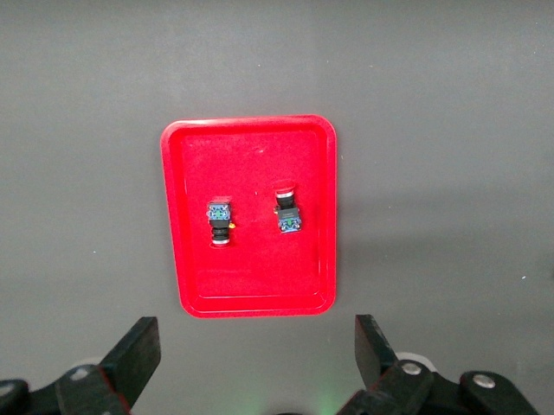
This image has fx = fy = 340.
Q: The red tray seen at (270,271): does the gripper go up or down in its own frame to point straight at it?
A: down
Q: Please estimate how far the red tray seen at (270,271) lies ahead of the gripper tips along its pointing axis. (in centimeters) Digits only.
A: 41.7
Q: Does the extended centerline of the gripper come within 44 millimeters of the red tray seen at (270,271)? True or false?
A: False
